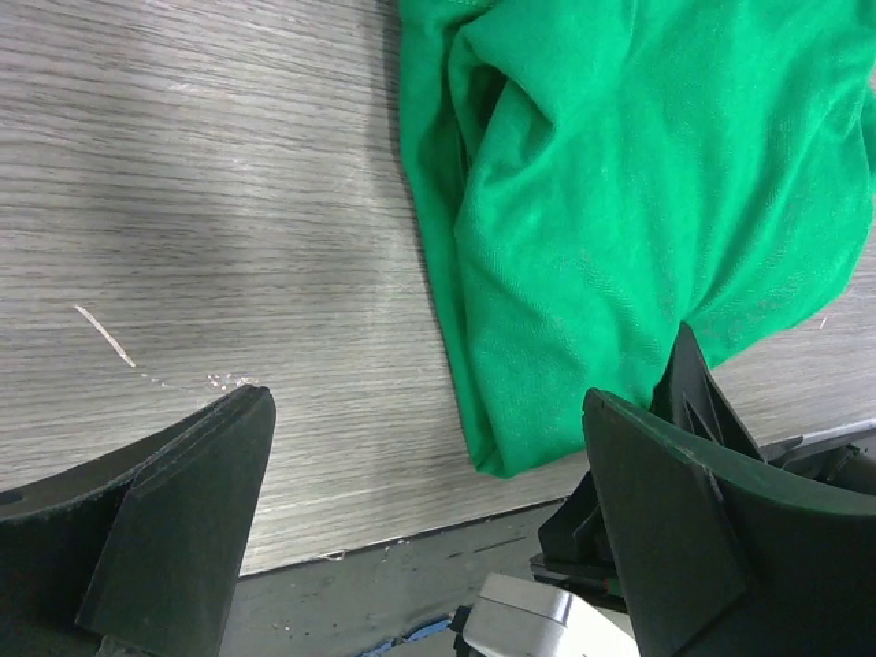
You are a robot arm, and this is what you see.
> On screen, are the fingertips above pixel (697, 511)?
Yes.
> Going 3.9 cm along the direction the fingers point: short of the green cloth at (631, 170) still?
Yes.
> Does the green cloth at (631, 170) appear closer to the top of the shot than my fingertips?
Yes.
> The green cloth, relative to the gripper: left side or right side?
Right.
